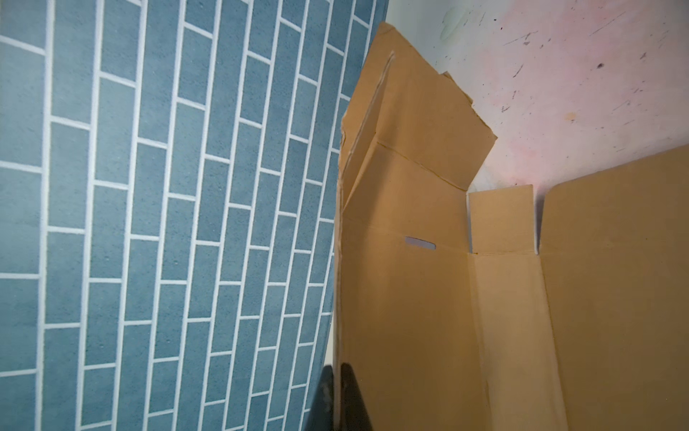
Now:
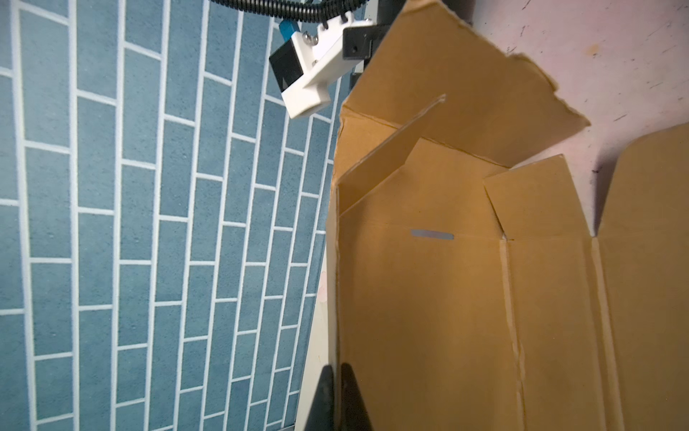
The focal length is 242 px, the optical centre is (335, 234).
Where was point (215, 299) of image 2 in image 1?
[240, 316]
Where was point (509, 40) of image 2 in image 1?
[503, 100]
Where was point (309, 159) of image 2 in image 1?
[326, 188]
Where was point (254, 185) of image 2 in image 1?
[278, 213]
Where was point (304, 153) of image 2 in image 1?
[322, 183]
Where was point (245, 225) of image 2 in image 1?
[269, 249]
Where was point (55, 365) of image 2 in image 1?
[100, 375]
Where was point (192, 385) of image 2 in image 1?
[215, 398]
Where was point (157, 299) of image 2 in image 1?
[190, 315]
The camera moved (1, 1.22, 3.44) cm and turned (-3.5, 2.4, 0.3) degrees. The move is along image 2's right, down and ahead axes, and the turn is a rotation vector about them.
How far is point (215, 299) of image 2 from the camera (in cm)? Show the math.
Same point in image 1: (240, 316)
Lens distortion: small
With the camera's turn undone = (240, 316) rotated by (3.5, -2.4, -0.3) degrees = (230, 302)
Disparity in x = 230 − 215 = 15 px
Pixels from centre = 230 − 335 = -105 px
Depth = (focal length × move right − pixels from centre × move ahead) / disparity = (242 × 1 − (-105) × 3.44) / 15 = (242 − (-361.2)) / 15 = 603.2 / 15 = 40.2 cm
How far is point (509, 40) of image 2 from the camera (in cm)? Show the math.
Same point in image 1: (503, 100)
Lens distortion: small, but non-square pixels can throw off triangulation
Depth ≈ 19.7 cm
